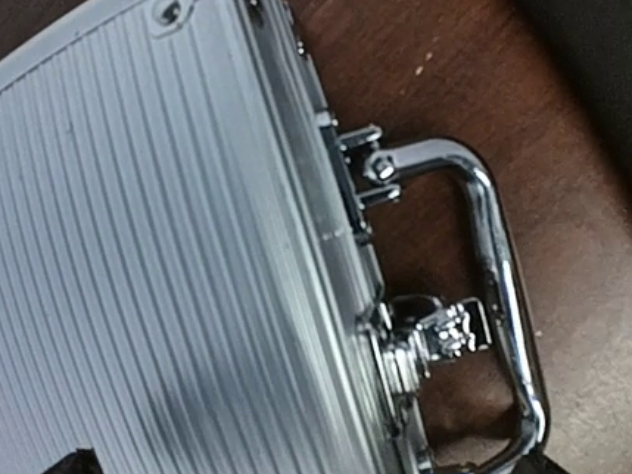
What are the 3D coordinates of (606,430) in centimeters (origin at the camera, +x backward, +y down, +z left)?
(-13.5, 6.3, -9.5)

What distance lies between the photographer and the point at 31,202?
0.345ft

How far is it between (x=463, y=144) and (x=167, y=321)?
8.7 cm

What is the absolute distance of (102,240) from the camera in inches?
3.95

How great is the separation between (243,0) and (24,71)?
0.058 metres

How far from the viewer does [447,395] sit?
147mm

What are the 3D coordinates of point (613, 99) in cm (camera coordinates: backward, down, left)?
(-12.0, -3.9, -8.5)

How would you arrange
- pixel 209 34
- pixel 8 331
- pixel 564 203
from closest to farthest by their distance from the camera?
pixel 209 34 < pixel 8 331 < pixel 564 203

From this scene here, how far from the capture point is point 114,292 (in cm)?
10.1

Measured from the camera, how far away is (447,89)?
13.9 centimetres

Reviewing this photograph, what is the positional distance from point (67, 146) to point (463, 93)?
0.109 meters

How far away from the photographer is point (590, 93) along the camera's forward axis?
125 mm

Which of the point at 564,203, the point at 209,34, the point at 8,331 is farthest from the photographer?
the point at 564,203

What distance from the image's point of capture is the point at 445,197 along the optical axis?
0.463 feet

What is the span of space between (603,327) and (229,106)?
0.409 feet

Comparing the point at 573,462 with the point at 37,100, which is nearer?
the point at 37,100

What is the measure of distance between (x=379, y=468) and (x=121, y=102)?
3.67 inches

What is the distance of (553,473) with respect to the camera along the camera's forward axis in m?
0.080

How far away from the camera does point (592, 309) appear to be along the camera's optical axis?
0.134 metres

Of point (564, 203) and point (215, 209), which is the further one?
point (564, 203)

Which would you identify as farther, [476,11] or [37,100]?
[476,11]

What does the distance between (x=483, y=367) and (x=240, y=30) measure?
0.117 m

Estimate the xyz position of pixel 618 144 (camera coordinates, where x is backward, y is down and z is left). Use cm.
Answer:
(-12.4, -2.6, -8.8)
